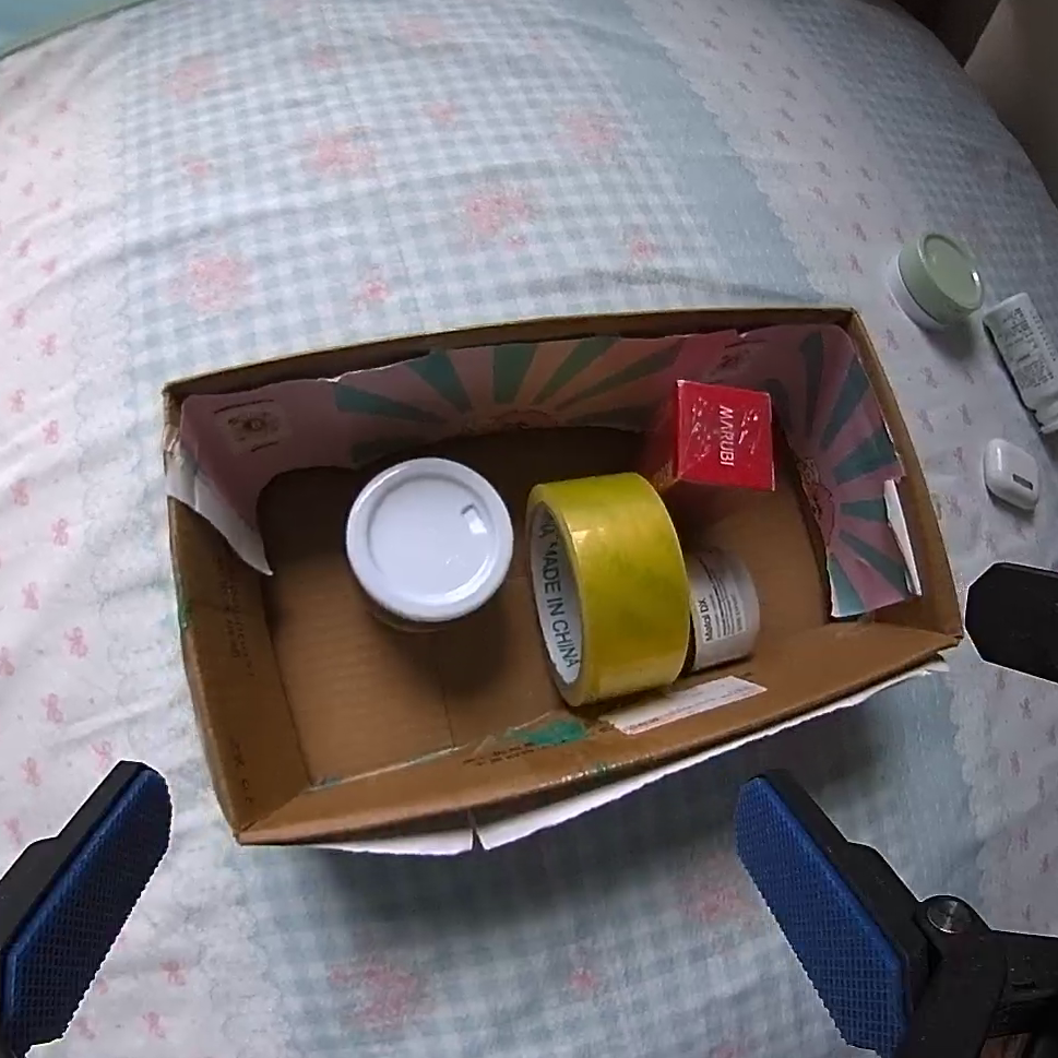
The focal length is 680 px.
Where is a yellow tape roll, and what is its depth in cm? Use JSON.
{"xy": [604, 545], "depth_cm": 24.2}
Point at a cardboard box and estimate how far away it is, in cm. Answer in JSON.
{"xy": [336, 722], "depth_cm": 30.8}
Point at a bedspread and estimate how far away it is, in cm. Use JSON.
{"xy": [324, 1057], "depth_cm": 27.7}
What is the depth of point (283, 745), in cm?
27.4
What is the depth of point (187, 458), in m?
0.235
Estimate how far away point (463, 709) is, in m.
0.315
